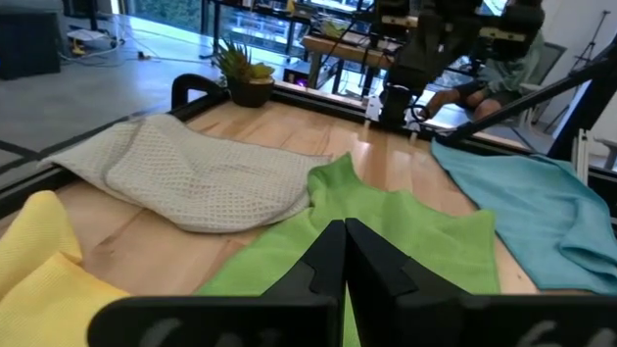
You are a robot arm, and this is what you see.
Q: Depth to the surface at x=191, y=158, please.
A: about 0.443 m
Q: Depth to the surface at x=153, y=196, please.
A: about 0.332 m
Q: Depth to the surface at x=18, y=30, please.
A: about 2.534 m
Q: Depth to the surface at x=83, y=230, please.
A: about 0.303 m
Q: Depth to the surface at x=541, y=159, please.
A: about 0.658 m
